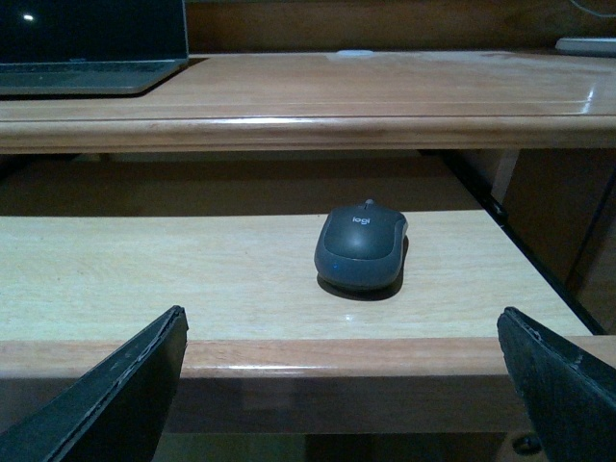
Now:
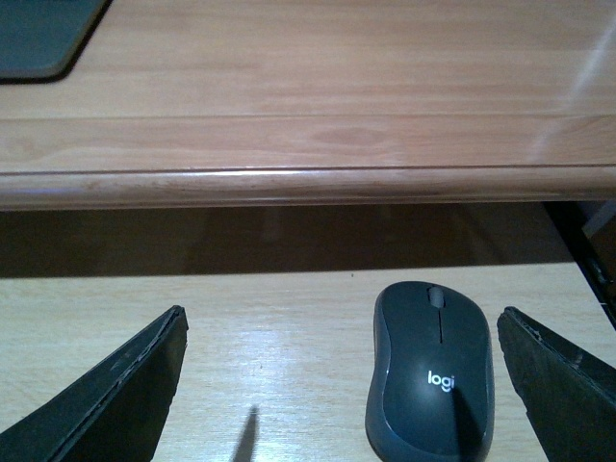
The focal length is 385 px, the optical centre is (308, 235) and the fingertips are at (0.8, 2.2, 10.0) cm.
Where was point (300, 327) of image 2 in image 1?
[277, 237]
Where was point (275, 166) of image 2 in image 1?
[261, 116]
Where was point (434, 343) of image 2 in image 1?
[360, 208]
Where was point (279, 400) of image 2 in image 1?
[257, 266]
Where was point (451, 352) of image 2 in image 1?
[371, 212]
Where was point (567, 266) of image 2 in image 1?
[476, 211]
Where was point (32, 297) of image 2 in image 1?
[92, 225]
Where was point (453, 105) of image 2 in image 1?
[378, 99]
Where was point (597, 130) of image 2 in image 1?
[465, 106]
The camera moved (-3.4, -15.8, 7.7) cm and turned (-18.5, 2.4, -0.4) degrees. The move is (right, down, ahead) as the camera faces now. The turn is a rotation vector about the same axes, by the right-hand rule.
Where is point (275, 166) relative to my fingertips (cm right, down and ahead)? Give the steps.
Same point in image 1: (261, 116)
Lens distortion: small
Without the rotation = (261, 116) rotated by (18.5, -2.4, 0.4) degrees = (236, -43)
Parallax in y = -43 − 166 = -209 px
Pixels from centre = -43 − 235 = -278 px
Depth = (focal length × move down − pixels from centre × move ahead) / parallax = (385 × (-15.8) − (-278) × 7.7) / (-209) = (-6083 − (-2140.6)) / (-209) = -3942.4 / (-209) = 18.9 cm
Right of the camera = (x − centre x) × depth / focal length = (275 − 308) × 18.9 / 385 = -1.6 cm
Down from the camera = (y − centre y) × depth / focal length = (166 − 235) × 18.9 / 385 = -3.4 cm
From the fingertips = (right, down, depth) − fingertips = (-1.6, -3.4, 18.9) − (0.8, 2.2, 10.0) = (-2.4, -5.6, 8.9) cm
Between the fingers? no
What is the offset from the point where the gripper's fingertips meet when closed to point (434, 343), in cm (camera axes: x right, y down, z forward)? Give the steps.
Same point in image 1: (360, 208)
Lens distortion: small
Without the rotation = (360, 208) rotated by (18.5, -2.4, 0.4) degrees = (348, 76)
Parallax in y = 76 − 343 = -267 px
Pixels from centre = 76 − 235 = -159 px
Depth = (focal length × move down − pixels from centre × move ahead) / parallax = (385 × (-15.8) − (-159) × 7.7) / (-267) = (-6083 − (-1224.3)) / (-267) = -4858.7 / (-267) = 18.2 cm
Right of the camera = (x − centre x) × depth / focal length = (434 − 308) × 18.2 / 385 = 6.0 cm
Down from the camera = (y − centre y) × depth / focal length = (343 − 235) × 18.2 / 385 = 5.1 cm
From the fingertips = (right, down, depth) − fingertips = (6.0, 5.1, 18.2) − (0.8, 2.2, 10.0) = (5.2, 2.9, 8.2) cm
Between the fingers? no
